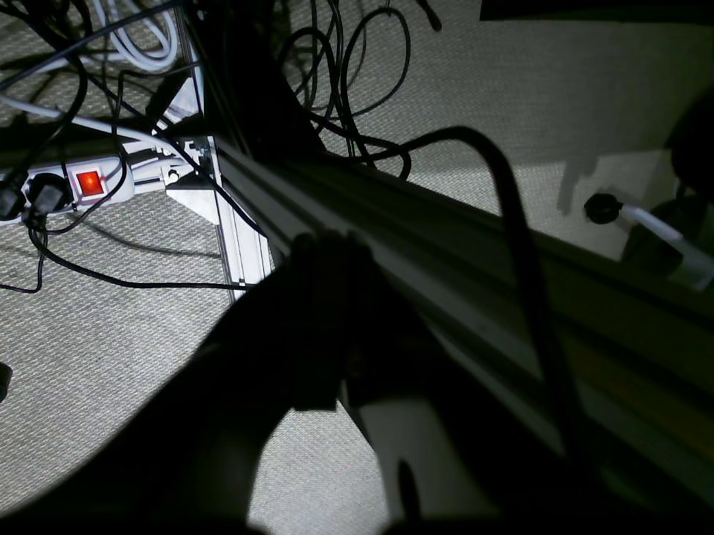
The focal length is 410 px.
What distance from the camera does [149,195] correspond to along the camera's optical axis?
522mm

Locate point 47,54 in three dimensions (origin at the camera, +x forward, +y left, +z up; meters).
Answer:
(0.412, 0.337, 0.233)

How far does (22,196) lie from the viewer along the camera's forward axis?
416mm

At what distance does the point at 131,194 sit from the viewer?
486 millimetres

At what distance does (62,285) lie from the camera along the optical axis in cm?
52.3

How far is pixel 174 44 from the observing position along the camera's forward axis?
1.439 feet

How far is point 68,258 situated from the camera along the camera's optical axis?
0.51 metres

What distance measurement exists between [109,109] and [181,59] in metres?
0.10

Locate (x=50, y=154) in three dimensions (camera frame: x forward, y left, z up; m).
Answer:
(0.432, 0.350, 0.130)

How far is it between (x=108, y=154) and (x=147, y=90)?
8.7 cm

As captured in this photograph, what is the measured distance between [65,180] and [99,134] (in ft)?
0.22

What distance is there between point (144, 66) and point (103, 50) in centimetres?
4.3

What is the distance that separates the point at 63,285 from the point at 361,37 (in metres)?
0.54

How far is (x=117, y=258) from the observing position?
1.773 feet

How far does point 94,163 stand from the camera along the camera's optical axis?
444 mm

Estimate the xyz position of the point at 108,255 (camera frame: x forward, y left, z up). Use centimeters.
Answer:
(53.3, 34.6, 1.6)

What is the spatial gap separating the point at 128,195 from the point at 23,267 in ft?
0.57

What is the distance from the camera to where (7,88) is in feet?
1.32
